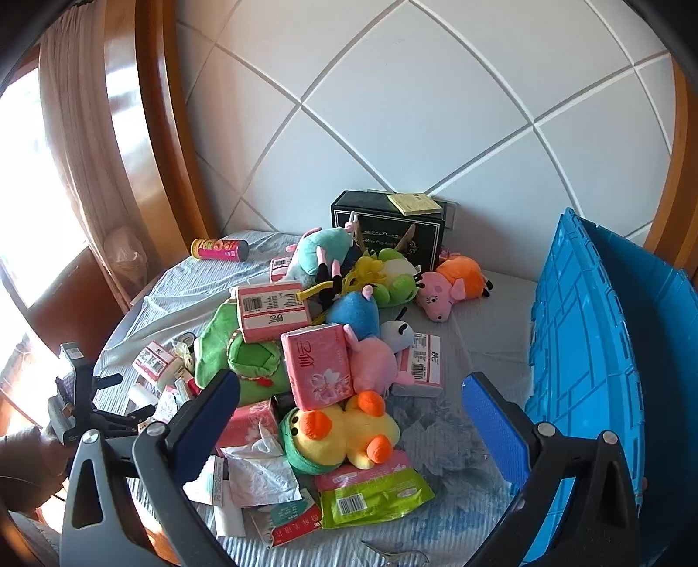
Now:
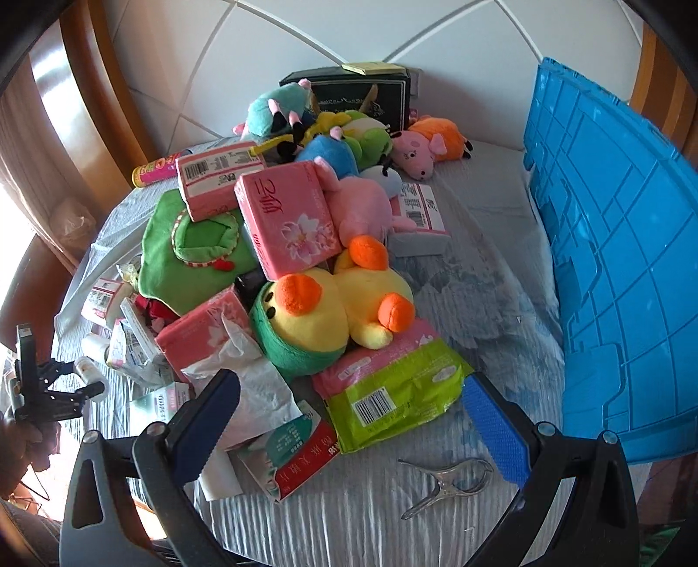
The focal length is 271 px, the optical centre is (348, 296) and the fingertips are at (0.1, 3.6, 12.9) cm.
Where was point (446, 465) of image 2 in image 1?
[395, 551]
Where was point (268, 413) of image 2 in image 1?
[279, 492]
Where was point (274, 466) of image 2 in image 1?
[273, 524]
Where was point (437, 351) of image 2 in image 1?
[406, 477]
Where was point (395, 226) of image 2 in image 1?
[396, 381]
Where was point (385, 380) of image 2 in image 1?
[363, 489]
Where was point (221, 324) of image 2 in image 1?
[257, 428]
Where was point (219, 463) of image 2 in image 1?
[233, 514]
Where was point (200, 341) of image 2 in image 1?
[239, 434]
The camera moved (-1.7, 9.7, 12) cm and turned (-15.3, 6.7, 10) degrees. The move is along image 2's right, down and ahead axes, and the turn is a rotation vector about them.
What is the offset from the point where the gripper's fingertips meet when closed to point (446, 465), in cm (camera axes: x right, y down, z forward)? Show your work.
In image 1: (395, 551)
Lens distortion: too large to triangulate
Depth by eye ≈ 24.8 cm
Right of the camera ≈ 11.1 cm
Down from the camera ≈ 19.2 cm
Offset = (right, down, depth) − fingertips = (11.1, 19.2, 24.8) − (0.1, 3.6, 12.9) = (11.0, 15.6, 11.9) cm
Between the fingers? no
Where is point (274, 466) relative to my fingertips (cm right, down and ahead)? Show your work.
In image 1: (273, 524)
Lens distortion: too large to triangulate
Depth by eye ≈ 24.6 cm
Right of the camera ≈ -8.1 cm
Down from the camera ≈ 18.5 cm
Offset = (right, down, depth) − fingertips = (-8.1, 18.5, 24.6) − (0.1, 3.6, 12.9) = (-8.2, 14.9, 11.7) cm
Between the fingers? no
